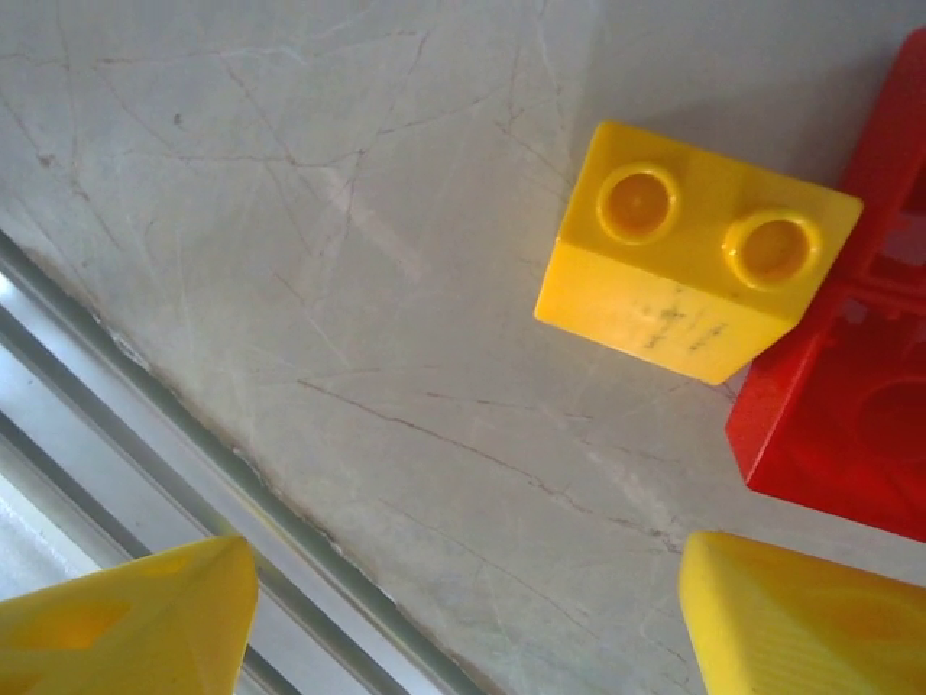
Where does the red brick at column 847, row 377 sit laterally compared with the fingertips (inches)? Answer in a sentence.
The horizontal offset in the image from the tool tip to the red brick at column 847, row 377 is 2.0 in to the right.
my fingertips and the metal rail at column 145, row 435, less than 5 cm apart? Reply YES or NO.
NO
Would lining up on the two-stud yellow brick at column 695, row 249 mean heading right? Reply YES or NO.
YES
